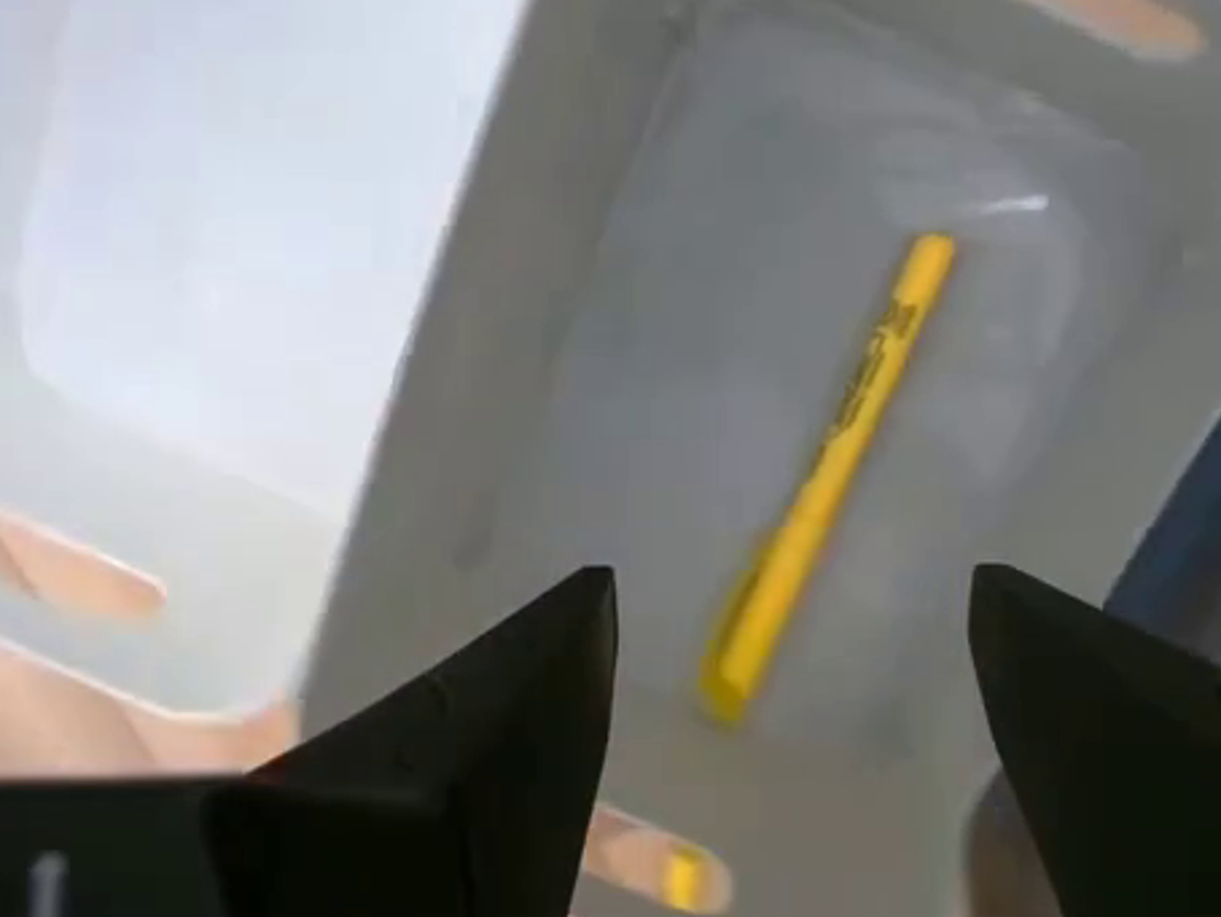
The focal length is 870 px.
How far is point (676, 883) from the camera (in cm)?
26.2
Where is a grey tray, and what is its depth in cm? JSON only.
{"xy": [525, 372], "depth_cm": 20.6}
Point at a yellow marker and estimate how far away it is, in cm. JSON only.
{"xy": [824, 480], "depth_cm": 21.8}
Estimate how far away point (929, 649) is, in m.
0.234
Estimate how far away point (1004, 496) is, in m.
0.222
